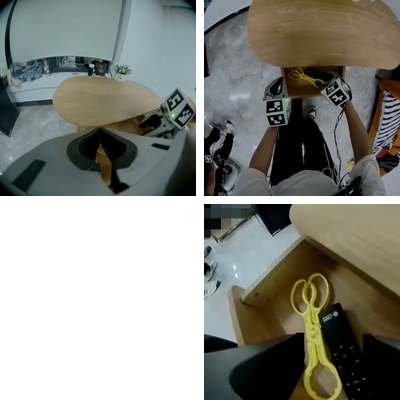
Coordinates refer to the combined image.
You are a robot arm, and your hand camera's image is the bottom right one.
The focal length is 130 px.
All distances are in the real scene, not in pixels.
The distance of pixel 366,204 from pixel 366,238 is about 8.6 cm.
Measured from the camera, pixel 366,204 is 13.7 cm away.
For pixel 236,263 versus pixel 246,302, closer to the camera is pixel 246,302.
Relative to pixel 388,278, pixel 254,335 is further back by 14.2 cm.
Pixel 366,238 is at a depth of 11.0 cm.
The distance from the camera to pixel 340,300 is 22.0 cm.
